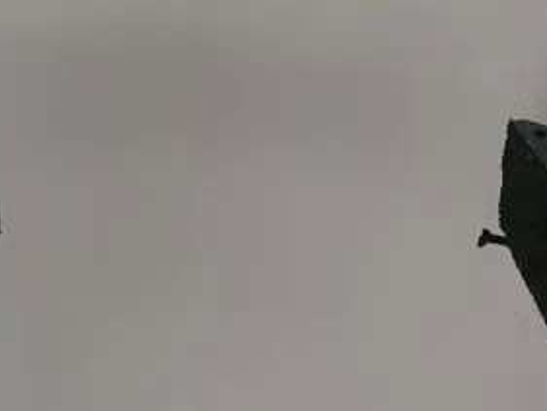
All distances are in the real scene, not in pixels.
measured distance pixel <292, 236> to pixel <343, 316>:
3.9 cm
camera-to-pixel <263, 410> distance:
29.3 cm
depth to pixel <292, 236>:
31.7 cm
camera range to pixel <466, 184>:
31.9 cm
pixel <497, 361> distance from lens:
29.2 cm
pixel <343, 316> depth value:
30.3 cm
measured depth of pixel <363, 152>:
32.8 cm
